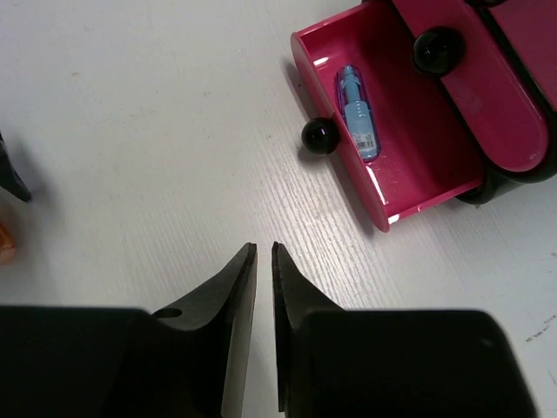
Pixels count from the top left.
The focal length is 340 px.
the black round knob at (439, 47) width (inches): 1
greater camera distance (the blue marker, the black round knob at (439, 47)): blue marker
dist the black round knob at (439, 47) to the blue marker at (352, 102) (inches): 3
